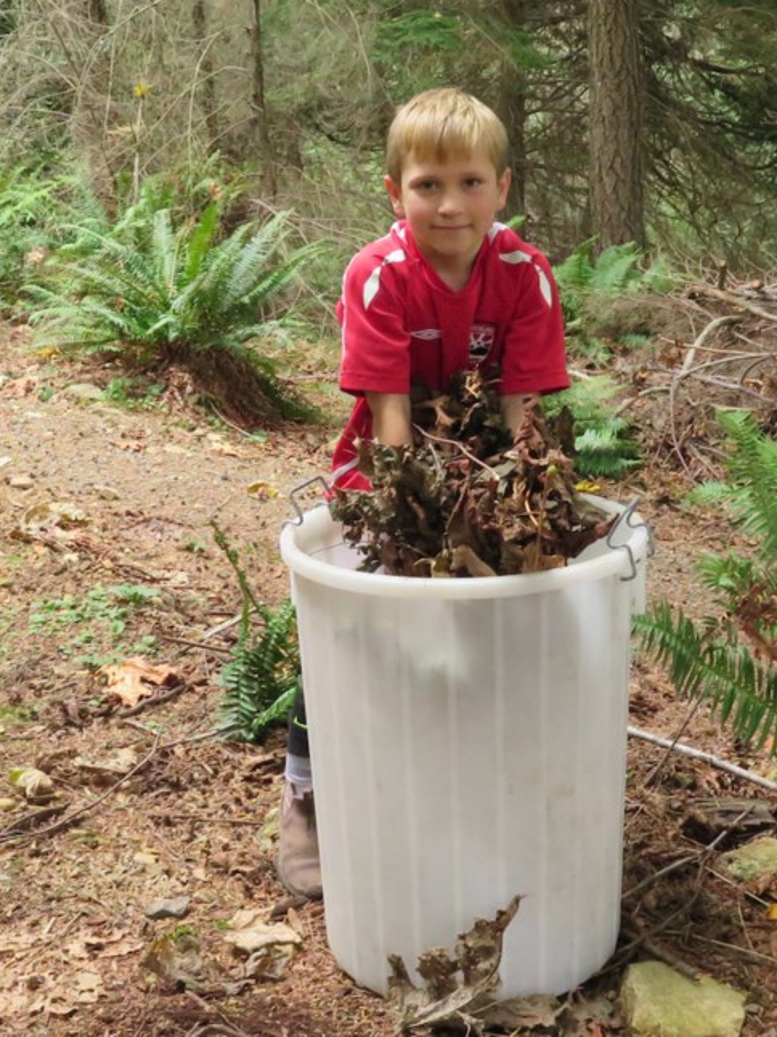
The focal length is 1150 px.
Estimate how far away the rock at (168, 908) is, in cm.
232.4
